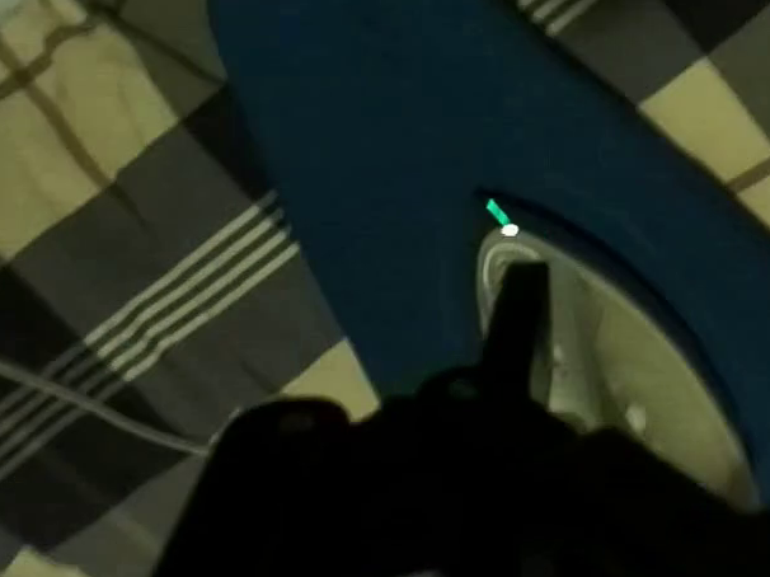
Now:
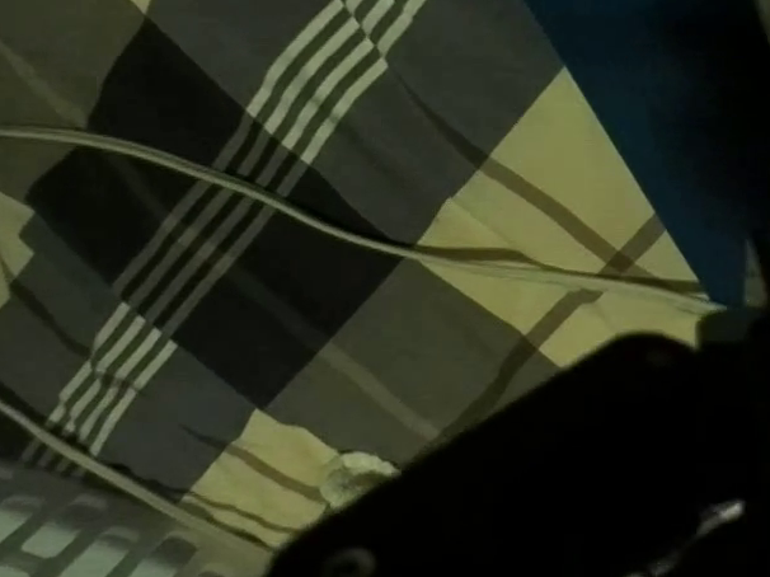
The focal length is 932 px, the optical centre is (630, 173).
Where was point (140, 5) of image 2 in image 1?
[3, 253]
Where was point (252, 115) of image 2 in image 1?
[87, 343]
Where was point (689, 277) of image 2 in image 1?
hidden
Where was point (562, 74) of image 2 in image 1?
[342, 343]
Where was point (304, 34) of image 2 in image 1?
[145, 293]
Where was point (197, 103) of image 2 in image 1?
[38, 327]
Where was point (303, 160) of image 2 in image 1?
[123, 378]
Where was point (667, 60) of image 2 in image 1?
[417, 346]
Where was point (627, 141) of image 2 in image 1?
[381, 391]
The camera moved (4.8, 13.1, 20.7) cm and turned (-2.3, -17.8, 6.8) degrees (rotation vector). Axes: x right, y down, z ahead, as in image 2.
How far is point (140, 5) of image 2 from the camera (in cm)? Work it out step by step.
Match in image 1: (3, 253)
Lens distortion: small
With the camera's turn undone = (3, 253) rotated by (2.3, 17.8, -6.8) degrees = (371, 255)
Disparity in y = 255 − 5 = 250 px
Pixels from centre = 255 − 173 = 82 px
Depth = (focal length × move down − pixels from centre × move ahead) / disparity = (932 × 13.1 − 82 × 20.7) / 250 = (12209.2 − 1697.4) / 250 = 10511.8 / 250 = 42.0 cm
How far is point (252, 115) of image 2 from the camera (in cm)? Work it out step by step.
Match in image 1: (87, 343)
Lens distortion: small
With the camera's turn undone = (87, 343) rotated by (2.3, 17.8, -6.8) degrees = (444, 327)
Disparity in y = 327 − 115 = 212 px
Pixels from centre = 327 − 173 = 154 px
Depth = (focal length × move down − pixels from centre × move ahead) / disparity = (932 × 13.1 − 154 × 20.7) / 212 = (12209.2 − 3187.8) / 212 = 9021.4 / 212 = 42.6 cm
